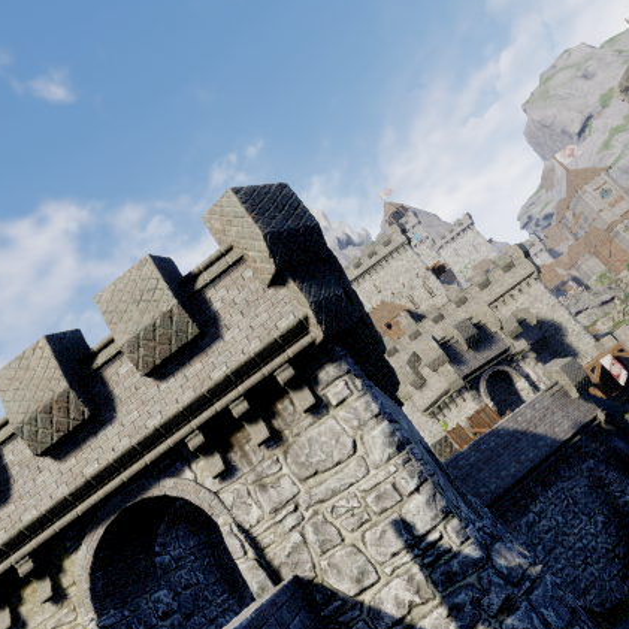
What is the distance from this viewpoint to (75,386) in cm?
869

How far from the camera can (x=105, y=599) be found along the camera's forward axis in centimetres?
869

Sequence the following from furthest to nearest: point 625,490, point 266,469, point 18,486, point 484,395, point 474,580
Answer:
point 484,395 > point 625,490 > point 18,486 > point 266,469 > point 474,580

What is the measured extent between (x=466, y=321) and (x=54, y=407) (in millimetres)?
27423

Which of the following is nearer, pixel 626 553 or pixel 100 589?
pixel 100 589

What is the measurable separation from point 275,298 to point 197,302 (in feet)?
4.98

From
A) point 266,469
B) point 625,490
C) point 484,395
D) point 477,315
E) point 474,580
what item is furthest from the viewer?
point 477,315

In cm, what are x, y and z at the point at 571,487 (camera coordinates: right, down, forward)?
(1288, 871, 2336)

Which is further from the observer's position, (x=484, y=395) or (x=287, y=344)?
(x=484, y=395)

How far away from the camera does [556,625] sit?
21.9 ft

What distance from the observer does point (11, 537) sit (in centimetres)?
860

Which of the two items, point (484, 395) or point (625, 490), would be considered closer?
point (625, 490)

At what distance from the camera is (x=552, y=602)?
6910 millimetres

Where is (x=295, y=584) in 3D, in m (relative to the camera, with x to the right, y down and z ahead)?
(-0.31, 4.29, 7.35)

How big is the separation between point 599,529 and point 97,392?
79.4 feet

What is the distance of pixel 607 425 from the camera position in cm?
2532

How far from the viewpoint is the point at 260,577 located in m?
7.65

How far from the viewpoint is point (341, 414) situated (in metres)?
8.20

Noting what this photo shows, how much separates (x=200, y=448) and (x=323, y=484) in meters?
2.27

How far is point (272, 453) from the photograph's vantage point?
833 cm

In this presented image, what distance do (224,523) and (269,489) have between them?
975 millimetres

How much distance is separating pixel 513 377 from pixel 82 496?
2866cm

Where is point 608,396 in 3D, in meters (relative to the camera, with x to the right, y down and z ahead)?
(25.30, 7.12, 40.48)
